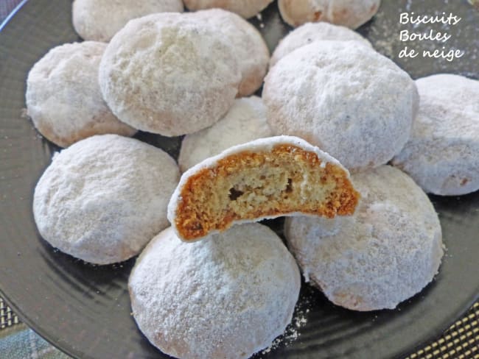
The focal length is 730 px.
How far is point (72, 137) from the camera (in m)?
0.21
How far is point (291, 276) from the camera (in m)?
0.19
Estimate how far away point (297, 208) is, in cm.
17.4
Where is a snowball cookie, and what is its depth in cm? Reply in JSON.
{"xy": [259, 186], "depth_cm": 17.2}
